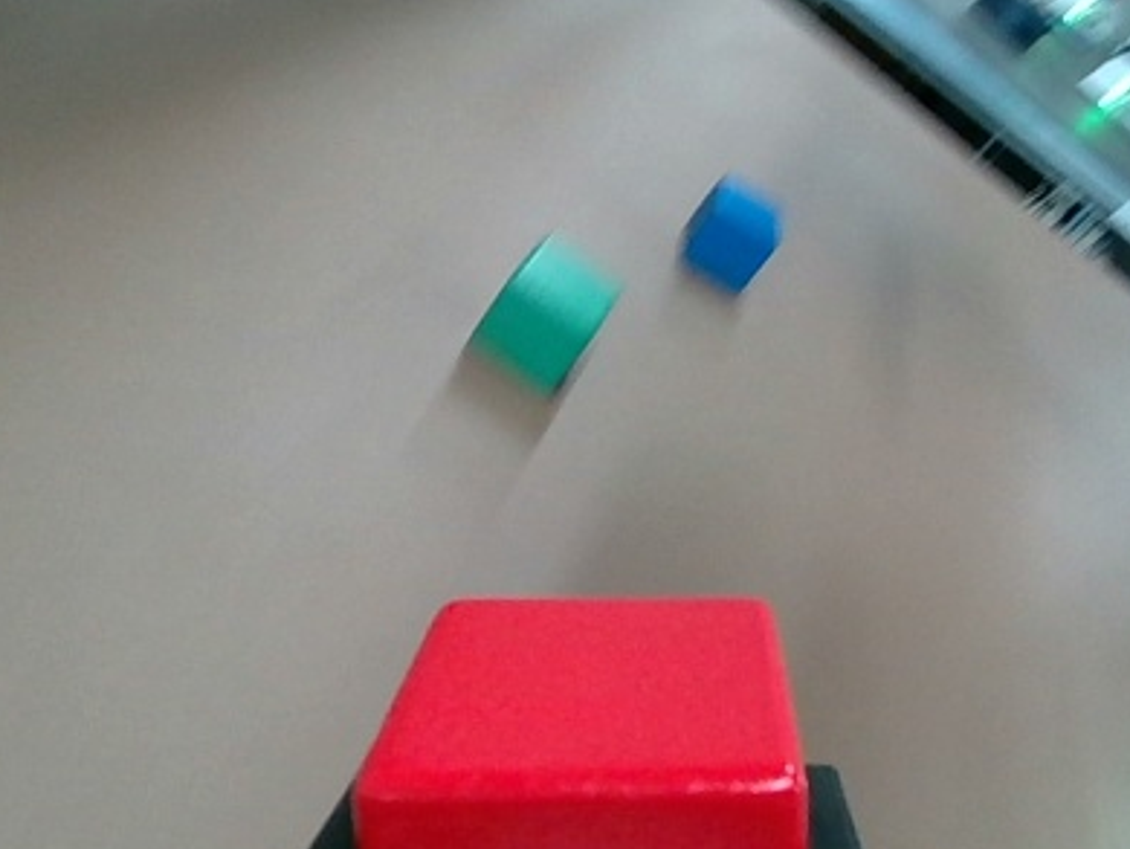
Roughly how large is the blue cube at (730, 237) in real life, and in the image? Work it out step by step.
Real size ~ 6.8 cm
Edge pixels: (701, 276), (762, 195)
Size in the image = sqrt((762 - 701)**2 + (276 - 195)**2) = 101 px
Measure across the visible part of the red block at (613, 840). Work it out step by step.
Real size ~ 4.8 cm
Edge pixels: (357, 840), (806, 840)
Size in the image = 806 - 357 = 449 px
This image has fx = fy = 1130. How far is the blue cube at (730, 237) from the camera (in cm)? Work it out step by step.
Distance = focal length * real size / size in the image = 1130 * 6.8 / 101 = 76.1 cm
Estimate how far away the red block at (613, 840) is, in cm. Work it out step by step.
Distance = focal length * real size / size in the image = 1130 * 4.8 / 449 = 12.1 cm
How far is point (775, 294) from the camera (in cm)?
82.1
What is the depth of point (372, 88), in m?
0.689
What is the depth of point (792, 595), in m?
0.577
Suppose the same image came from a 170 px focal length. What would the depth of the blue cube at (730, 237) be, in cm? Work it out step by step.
Distance = focal length * real size / size in the image = 170 * 6.8 / 101 = 11.4 cm
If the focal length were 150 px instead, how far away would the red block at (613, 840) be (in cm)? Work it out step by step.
Distance = focal length * real size / size in the image = 150 * 4.8 / 449 = 1.6 cm
